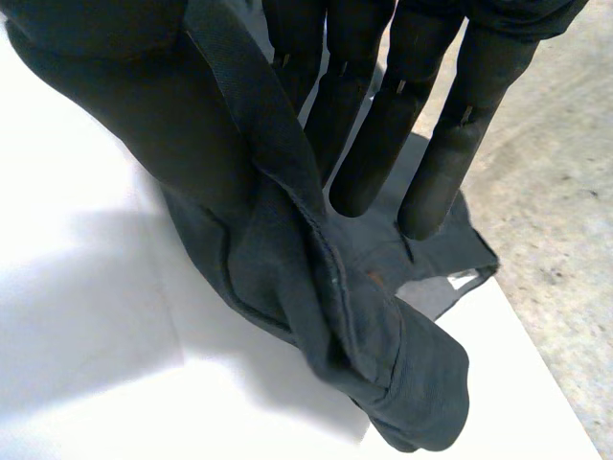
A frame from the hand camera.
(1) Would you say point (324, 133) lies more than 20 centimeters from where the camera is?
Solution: no
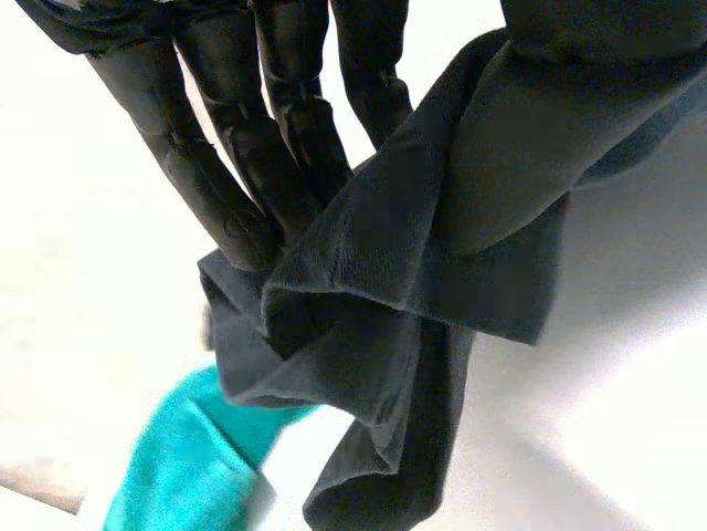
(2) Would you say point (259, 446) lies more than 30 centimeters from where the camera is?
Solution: yes
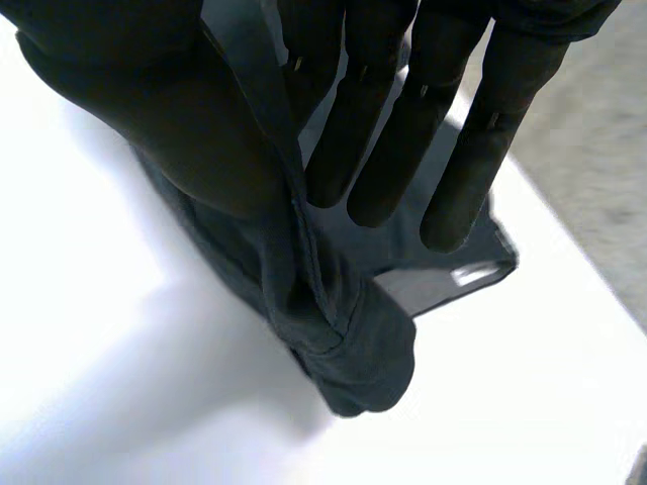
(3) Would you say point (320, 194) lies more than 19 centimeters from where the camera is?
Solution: no
